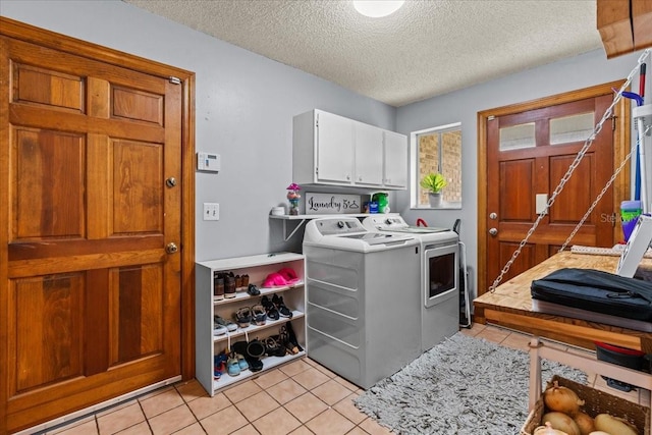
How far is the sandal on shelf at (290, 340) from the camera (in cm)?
258.0
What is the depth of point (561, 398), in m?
1.070
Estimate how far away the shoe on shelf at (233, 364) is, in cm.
217.6
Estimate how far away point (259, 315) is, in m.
2.352
